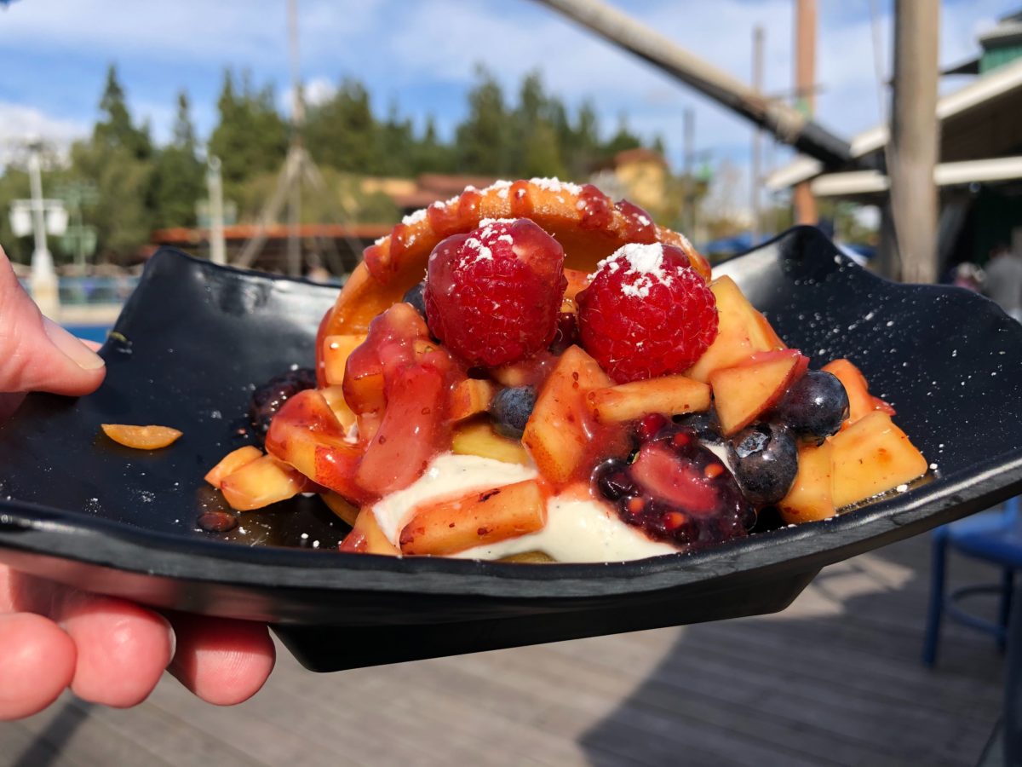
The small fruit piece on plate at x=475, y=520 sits 21.0 centimeters from the camera.
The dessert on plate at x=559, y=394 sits 22.2 centimeters from the camera.
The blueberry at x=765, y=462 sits 21.9 centimeters from the camera.
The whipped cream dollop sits 21.1 centimeters from the camera.
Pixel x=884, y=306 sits 27.3 centimeters from the camera.
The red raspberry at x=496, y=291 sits 22.0 centimeters from the camera.
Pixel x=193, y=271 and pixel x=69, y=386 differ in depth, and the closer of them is pixel x=69, y=386.
